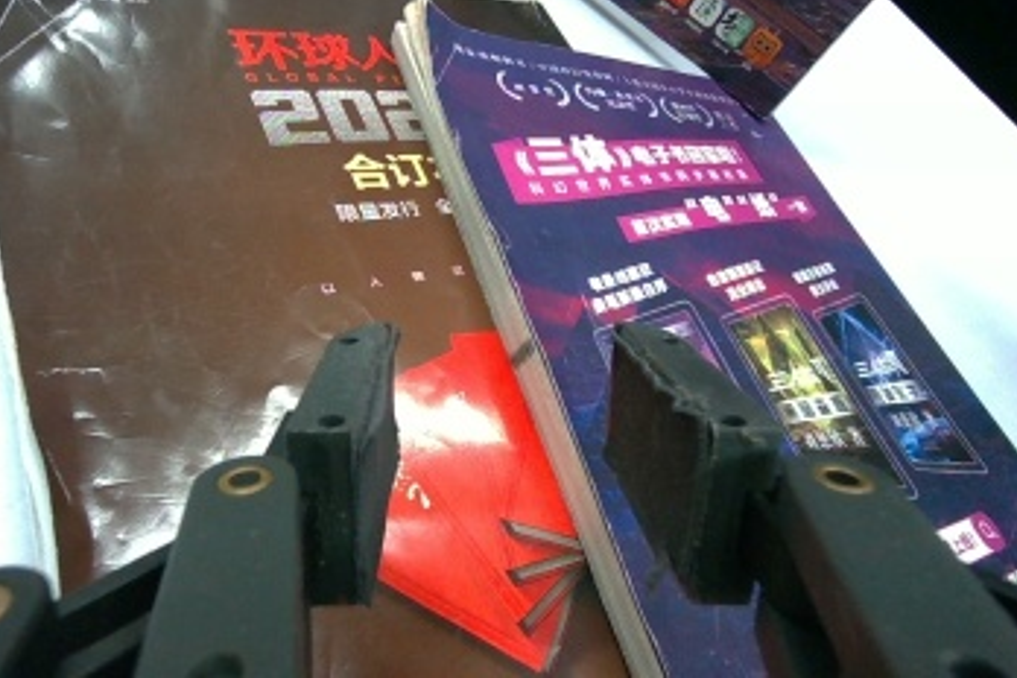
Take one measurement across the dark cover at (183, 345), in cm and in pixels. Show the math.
Physical size ≈ 10.7 cm
Opposite edges: (24, 376), (477, 288)
Size in pixels = sqrt((477 - 24)^2 + (376 - 288)^2) = 461 px
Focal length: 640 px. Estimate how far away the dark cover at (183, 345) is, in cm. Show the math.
Depth = focal length * physical size / size in pixels = 640 * 10.7 / 461 = 14.9 cm
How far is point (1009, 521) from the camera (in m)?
0.194
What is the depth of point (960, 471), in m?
0.199
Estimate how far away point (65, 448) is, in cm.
11.8
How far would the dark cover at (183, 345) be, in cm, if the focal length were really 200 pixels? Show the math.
Depth = focal length * physical size / size in pixels = 200 * 10.7 / 461 = 4.6 cm
